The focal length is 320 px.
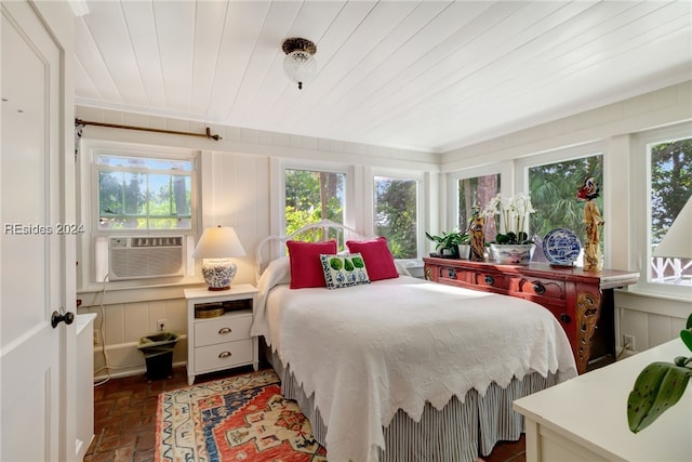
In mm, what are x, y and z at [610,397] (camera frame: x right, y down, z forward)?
(694, 437, 832)

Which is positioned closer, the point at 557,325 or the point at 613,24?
the point at 613,24

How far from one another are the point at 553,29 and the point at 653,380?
69.0 inches

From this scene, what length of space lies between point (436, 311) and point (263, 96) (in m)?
1.99

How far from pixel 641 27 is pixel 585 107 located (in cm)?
114

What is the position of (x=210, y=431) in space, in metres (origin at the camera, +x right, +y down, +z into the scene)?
(-0.82, 1.20, 1.90)

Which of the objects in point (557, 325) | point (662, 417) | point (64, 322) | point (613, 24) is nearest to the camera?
point (662, 417)

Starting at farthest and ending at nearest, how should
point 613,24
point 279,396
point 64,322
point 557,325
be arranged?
point 279,396
point 557,325
point 613,24
point 64,322

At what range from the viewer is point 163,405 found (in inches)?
86.4

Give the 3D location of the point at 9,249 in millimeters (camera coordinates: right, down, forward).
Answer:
(-964, 53, 907)

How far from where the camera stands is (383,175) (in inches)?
157

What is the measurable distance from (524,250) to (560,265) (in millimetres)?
327

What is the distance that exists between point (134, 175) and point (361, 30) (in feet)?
7.67

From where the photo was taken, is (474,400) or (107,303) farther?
(107,303)

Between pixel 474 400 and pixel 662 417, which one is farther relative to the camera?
pixel 474 400

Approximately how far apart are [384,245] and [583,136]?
6.40ft

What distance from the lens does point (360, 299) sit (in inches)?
84.9

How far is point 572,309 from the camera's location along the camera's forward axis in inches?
84.8

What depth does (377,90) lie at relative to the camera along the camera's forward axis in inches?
92.7

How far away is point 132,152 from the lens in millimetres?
2777

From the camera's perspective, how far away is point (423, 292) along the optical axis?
2.30 metres

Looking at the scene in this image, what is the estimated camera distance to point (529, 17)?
5.04 ft

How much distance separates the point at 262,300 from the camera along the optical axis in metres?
2.71
